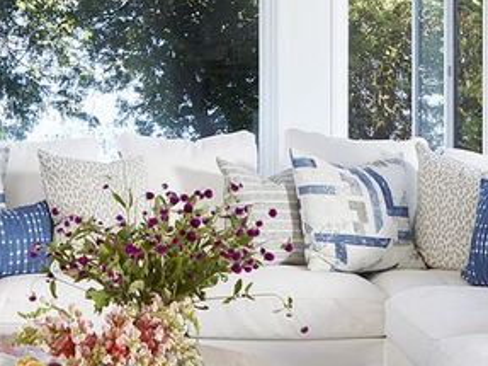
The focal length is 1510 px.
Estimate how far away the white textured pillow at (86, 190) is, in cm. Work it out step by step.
Edge pixels: (41, 180), (146, 190)
Real size ≈ 39.4 cm
Apparent size = √((146 − 41)² + (190 − 180)²) = 105 px
Distance from the camera = focal length × real size / apparent size = 1510 × 39.4 / 105 = 566.6 cm
